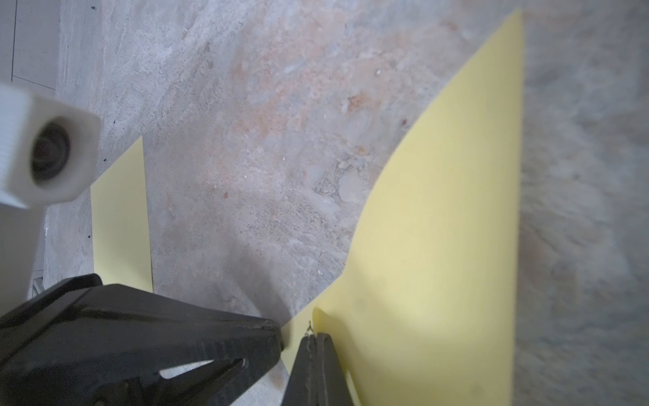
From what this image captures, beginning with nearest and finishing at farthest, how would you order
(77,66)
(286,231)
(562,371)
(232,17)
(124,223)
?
(562,371) < (286,231) < (232,17) < (124,223) < (77,66)

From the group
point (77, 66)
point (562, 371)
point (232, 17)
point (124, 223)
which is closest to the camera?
point (562, 371)

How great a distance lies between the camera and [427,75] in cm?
8.1

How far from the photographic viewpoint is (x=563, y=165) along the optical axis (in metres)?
0.062

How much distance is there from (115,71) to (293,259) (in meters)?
0.296

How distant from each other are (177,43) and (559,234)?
0.801 feet

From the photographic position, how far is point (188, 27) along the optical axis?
0.168 metres

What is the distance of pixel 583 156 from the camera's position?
6.0cm

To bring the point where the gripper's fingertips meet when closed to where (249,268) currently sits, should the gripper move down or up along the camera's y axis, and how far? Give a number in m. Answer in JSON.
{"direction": "up", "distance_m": 0.023}

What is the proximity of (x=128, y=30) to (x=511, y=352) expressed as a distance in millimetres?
364

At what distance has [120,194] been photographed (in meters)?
0.230

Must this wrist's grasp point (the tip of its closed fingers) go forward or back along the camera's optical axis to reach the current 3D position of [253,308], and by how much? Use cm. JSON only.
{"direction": "forward", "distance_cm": 3.0}

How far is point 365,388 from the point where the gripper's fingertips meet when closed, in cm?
2.5

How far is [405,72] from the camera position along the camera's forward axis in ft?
0.279

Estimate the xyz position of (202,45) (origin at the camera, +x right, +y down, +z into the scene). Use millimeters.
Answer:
(-78, -110, 158)

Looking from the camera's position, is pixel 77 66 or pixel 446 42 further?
pixel 77 66

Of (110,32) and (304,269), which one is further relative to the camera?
(110,32)

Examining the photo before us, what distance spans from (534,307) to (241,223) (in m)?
0.126

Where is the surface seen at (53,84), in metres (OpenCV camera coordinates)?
(-0.502, -0.236, 0.438)

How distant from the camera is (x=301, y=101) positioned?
0.111 metres

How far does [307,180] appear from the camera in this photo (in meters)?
0.108

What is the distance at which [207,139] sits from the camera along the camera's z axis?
152 millimetres

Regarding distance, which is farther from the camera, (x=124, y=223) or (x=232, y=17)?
(x=124, y=223)

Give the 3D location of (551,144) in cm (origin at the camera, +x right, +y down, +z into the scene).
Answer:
(6.6, -1.8, 6.3)

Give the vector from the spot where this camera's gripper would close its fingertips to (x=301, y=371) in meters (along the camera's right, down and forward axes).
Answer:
(-0.005, -0.005, -0.024)

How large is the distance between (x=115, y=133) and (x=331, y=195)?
27.0cm

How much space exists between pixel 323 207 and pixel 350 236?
18 millimetres
